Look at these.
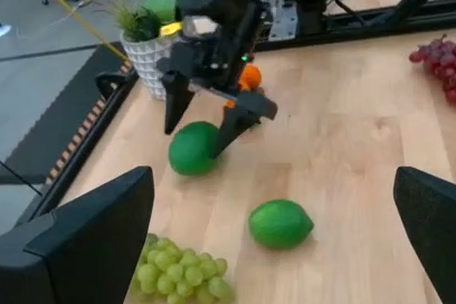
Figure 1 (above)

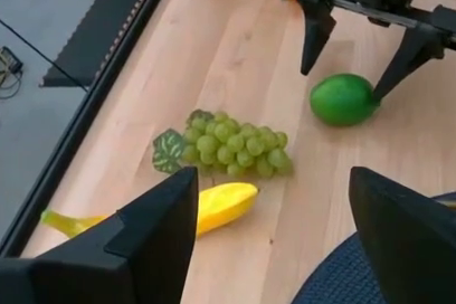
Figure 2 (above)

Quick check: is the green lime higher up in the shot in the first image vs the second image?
no
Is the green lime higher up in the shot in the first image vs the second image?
no
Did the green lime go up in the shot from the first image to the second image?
yes
